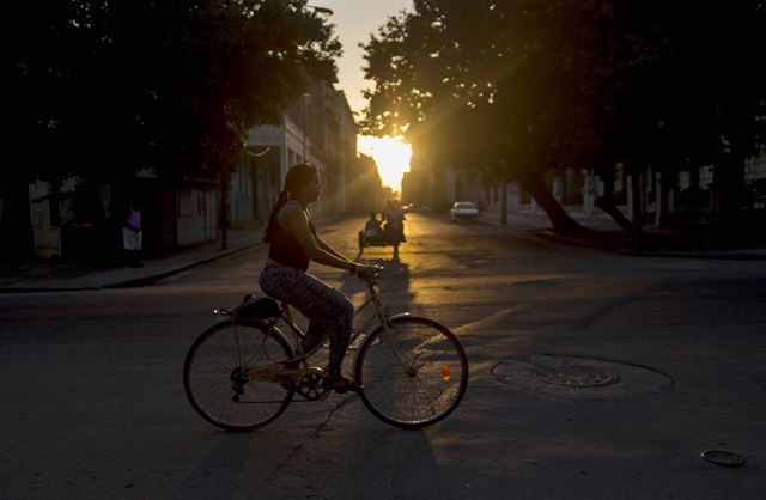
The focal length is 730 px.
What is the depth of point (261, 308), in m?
4.836
